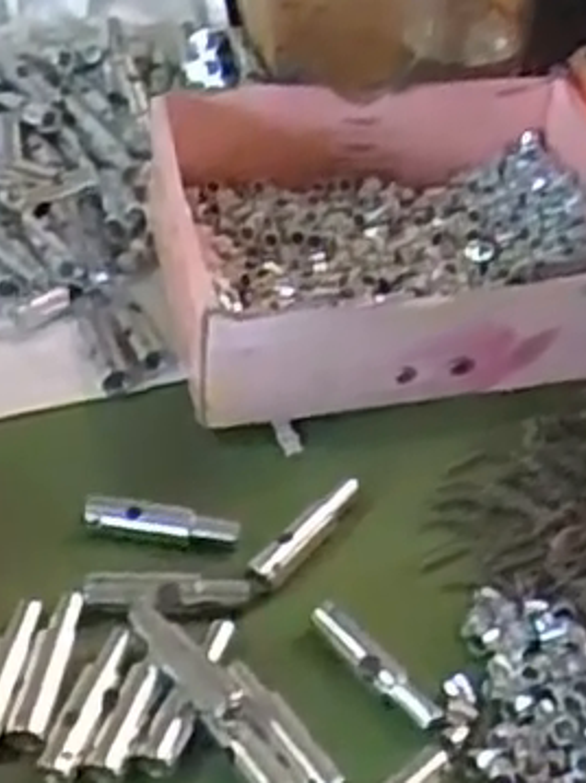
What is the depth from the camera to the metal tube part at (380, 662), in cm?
38.6
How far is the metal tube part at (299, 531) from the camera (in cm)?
43.0
